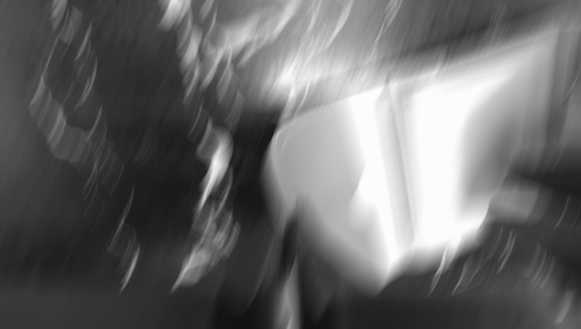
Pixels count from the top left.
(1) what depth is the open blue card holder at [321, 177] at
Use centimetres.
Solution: It's about 15.5 centimeters away.
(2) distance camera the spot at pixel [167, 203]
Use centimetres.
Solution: Roughly 15.5 centimeters from the viewpoint.
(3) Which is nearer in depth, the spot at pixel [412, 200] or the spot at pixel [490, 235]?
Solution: The spot at pixel [412, 200] is in front.
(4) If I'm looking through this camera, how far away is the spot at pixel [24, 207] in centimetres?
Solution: Maybe 14.3 centimeters.
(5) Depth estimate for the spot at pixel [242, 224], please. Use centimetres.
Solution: Estimated at 16.8 centimeters.
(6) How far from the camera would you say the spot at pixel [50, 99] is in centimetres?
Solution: About 12.8 centimeters.
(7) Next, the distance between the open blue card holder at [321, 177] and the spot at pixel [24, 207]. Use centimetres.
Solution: I'd say 11.6 centimeters.
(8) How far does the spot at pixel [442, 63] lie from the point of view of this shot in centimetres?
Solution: Roughly 15.1 centimeters.
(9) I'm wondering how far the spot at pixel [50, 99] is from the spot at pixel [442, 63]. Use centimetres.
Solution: Roughly 14.6 centimeters in a straight line.
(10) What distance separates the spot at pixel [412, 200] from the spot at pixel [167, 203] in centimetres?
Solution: roughly 11.0 centimeters
